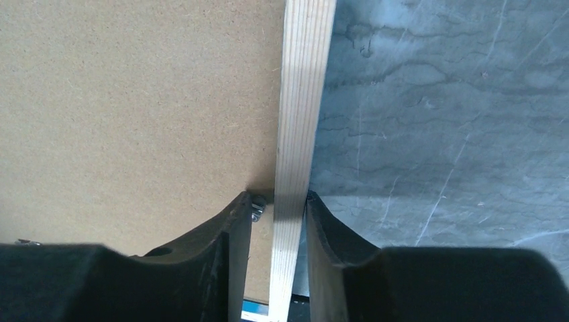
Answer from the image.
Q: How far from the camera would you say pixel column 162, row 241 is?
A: Approximately 8in.
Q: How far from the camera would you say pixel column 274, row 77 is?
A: Approximately 4in.
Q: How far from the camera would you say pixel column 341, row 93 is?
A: Approximately 5in.
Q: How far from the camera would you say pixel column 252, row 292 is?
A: Approximately 9in.
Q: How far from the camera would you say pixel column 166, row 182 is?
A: Approximately 6in.
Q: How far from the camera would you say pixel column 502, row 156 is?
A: Approximately 5in.
